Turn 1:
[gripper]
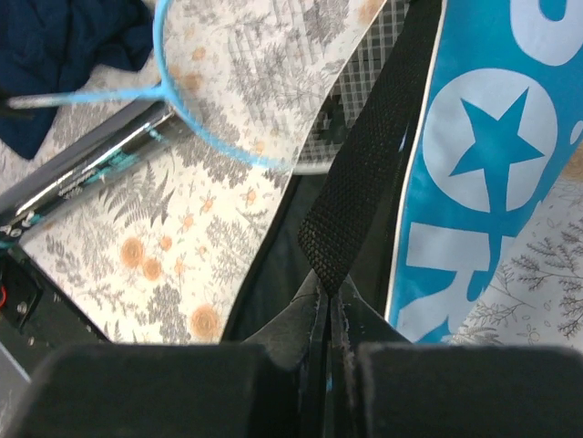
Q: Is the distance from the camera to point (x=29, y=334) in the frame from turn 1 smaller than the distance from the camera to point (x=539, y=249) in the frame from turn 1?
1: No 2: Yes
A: 1
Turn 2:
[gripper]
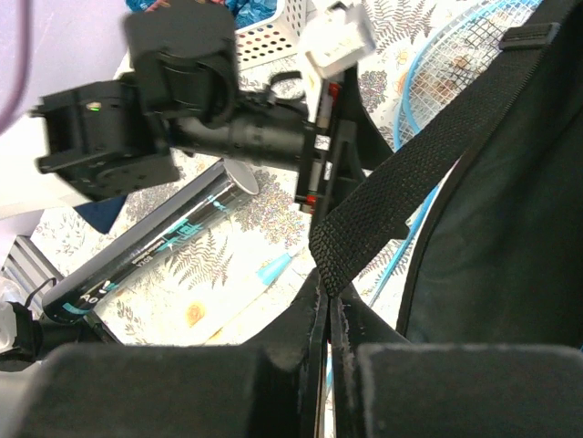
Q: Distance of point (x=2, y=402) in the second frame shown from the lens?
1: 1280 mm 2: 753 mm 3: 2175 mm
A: 2
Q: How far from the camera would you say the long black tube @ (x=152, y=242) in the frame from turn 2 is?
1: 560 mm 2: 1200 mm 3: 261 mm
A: 1
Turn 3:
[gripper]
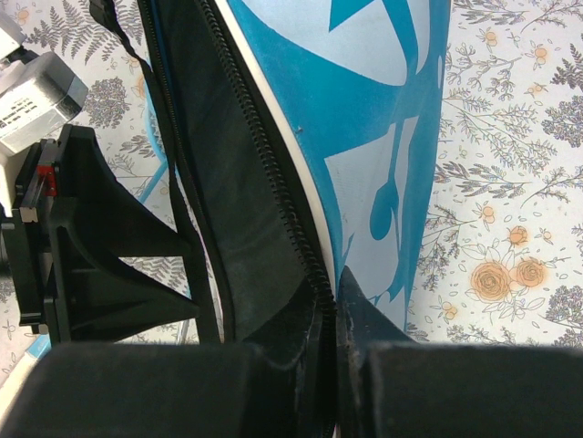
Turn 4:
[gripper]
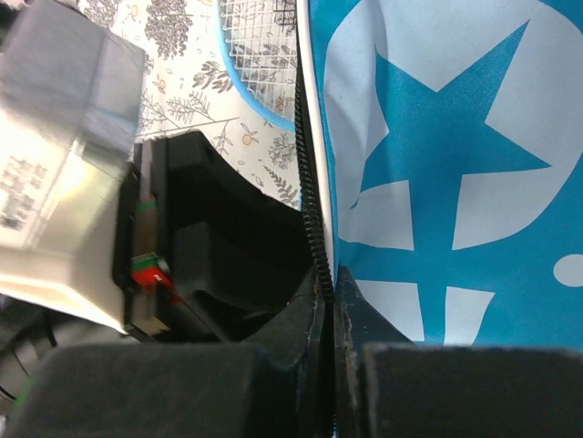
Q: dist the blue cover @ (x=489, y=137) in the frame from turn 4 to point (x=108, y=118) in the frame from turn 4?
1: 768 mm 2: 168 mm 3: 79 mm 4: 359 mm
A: 2
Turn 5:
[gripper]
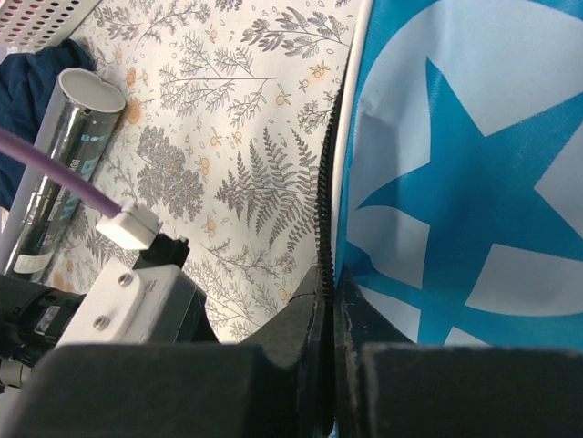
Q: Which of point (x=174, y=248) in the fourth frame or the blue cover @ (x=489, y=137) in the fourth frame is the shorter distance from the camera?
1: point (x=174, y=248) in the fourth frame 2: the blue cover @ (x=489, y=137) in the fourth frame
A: 1
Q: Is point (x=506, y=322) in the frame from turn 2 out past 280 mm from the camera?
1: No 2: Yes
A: 2
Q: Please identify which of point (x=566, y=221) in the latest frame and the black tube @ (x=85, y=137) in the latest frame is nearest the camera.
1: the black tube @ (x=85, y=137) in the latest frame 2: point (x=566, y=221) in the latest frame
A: 2
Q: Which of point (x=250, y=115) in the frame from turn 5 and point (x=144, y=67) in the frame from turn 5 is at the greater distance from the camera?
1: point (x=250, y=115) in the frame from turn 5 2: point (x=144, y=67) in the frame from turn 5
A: 2
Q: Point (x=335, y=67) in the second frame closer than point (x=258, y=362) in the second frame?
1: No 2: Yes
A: 1
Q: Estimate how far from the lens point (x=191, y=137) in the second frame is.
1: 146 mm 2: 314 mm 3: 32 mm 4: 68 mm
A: 2
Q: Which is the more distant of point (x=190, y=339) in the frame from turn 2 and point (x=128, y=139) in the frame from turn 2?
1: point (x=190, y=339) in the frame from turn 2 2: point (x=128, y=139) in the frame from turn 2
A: 1
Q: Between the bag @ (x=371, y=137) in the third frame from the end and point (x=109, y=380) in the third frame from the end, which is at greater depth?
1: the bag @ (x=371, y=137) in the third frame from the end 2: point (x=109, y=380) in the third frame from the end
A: 1
